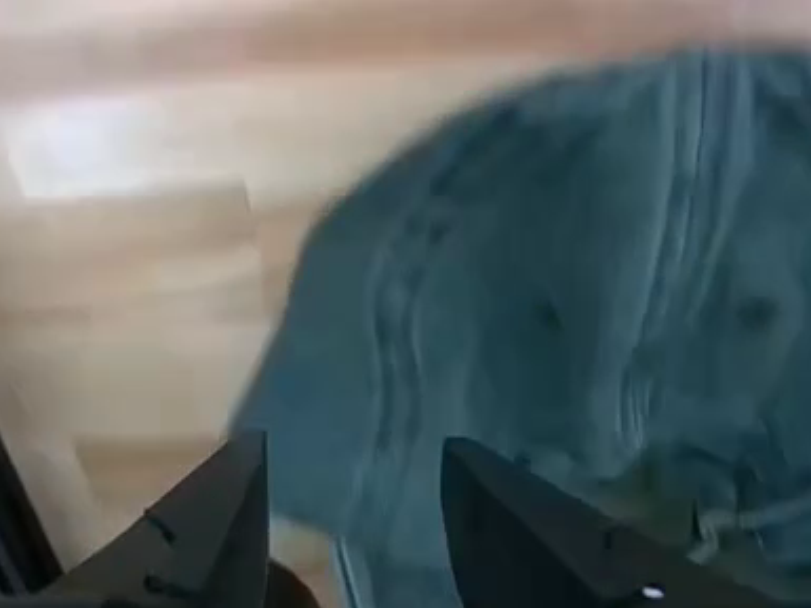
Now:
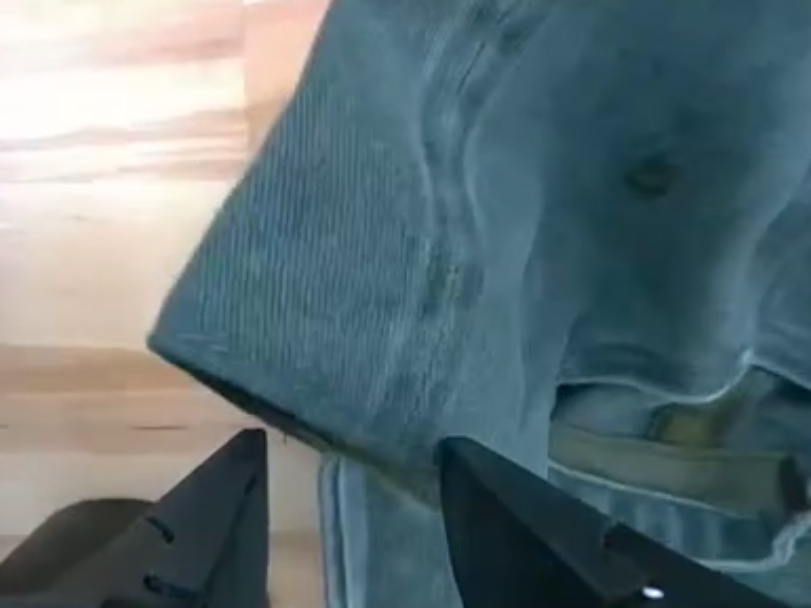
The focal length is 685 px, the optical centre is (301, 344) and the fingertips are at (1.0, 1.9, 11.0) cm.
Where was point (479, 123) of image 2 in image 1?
[421, 293]
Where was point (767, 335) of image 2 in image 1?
[661, 418]
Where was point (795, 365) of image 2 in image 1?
[691, 435]
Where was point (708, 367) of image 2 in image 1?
[603, 452]
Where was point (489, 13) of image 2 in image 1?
[418, 227]
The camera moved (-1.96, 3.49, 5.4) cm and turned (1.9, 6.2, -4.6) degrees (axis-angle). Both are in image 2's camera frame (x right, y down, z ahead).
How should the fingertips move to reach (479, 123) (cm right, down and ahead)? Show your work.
Match in image 1: (421, 293)
Lens distortion: small
Corrected for the turn = (421, 293) rotated by (-1.9, -6.2, 4.6) degrees = (348, 323)
Shift in y = 323 - 123 = 200 px
Pixels from centre = 323 - 344 = -21 px
Depth = (focal length * move down - pixels from centre * move ahead) / shift = (685 * 3.49 - (-21) * 5.4) / 200 = (2390.65 - (-113.4)) / 200 = 2504.05 / 200 = 12.5 cm
Right of the camera = (x - centre x) * depth / focal length = (479 - 301) * 12.5 / 685 = 3.2 cm
Down from the camera = (y - centre y) * depth / focal length = (123 - 344) * 12.5 / 685 = -4.0 cm
From the fingertips = (right, down, depth) - fingertips = (3.2, -4.0, 12.5) - (1.0, 1.9, 11.0) = (2.2, -5.9, 1.5) cm
If I closed now, would that point be between the fingertips? no
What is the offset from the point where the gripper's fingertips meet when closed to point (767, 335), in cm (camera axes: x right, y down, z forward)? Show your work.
Match in image 1: (661, 418)
Lens distortion: small
Corrected for the turn = (661, 418) rotated by (-1.9, -6.2, 4.6) degrees = (565, 461)
Shift in x = 565 - 767 = -202 px
Pixels from centre = 565 - 301 = 264 px
Depth = (focal length * move right - pixels from centre * move ahead) / shift = (685 * (-1.96) - 264 * 5.4) / (-202) = (-1342.6 - 1425.6) / (-202) = -2768.2 / (-202) = 13.7 cm
Right of the camera: about 9.5 cm
Down from the camera: about -0.2 cm
From the fingertips = (right, down, depth) - fingertips = (9.5, -0.2, 13.7) - (1.0, 1.9, 11.0) = (8.5, -2.1, 2.7) cm
If I closed now, would that point be between the fingertips? no
